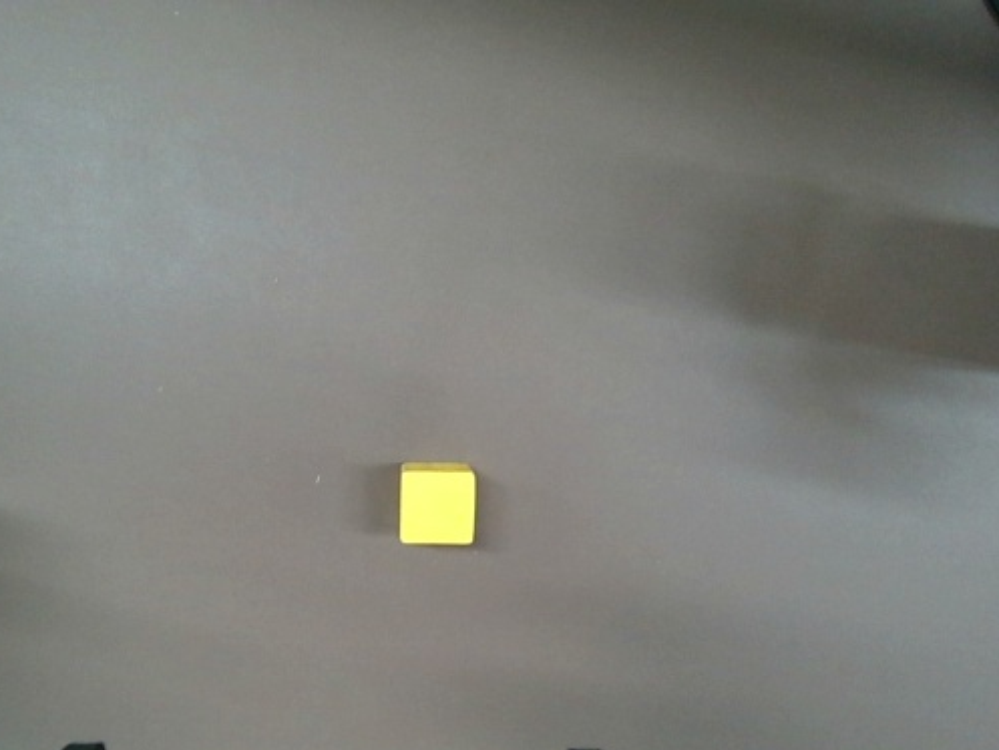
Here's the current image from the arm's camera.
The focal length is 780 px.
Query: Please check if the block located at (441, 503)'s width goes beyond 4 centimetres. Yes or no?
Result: Yes
